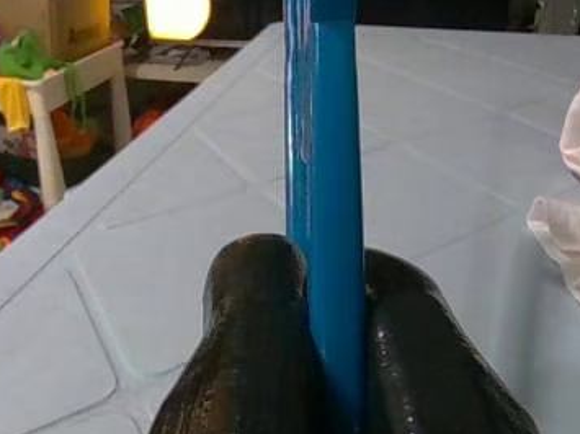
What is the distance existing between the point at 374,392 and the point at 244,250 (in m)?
0.03

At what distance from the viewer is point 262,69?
2.061 ft

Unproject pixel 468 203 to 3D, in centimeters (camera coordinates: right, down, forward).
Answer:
(9.9, -0.8, 37.3)

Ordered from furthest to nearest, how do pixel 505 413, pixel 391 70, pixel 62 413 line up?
pixel 391 70 → pixel 62 413 → pixel 505 413

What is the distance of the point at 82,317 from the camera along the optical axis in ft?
0.88

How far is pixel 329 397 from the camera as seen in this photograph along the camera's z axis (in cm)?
6.7

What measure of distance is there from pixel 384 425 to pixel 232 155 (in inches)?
14.74

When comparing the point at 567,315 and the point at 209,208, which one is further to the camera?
the point at 209,208

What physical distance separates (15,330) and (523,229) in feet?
0.81

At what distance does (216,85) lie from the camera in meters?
0.57

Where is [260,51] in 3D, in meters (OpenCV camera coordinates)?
(-0.030, -0.170, 0.688)

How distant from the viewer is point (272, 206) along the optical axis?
0.37 metres

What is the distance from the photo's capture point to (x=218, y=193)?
1.240ft

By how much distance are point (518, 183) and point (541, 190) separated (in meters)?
0.01

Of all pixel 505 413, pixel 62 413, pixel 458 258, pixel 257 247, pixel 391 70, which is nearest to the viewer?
pixel 505 413

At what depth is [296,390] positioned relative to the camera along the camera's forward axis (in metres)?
0.06

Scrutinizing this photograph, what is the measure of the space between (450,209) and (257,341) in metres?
0.31

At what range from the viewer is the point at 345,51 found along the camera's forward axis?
8.4 cm

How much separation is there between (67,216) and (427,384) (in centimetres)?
31.4

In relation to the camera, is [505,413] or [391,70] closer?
[505,413]

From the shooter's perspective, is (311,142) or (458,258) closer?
(311,142)

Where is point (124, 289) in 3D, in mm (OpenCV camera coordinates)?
(-72, 32, 288)

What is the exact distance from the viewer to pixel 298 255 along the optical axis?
8.7cm
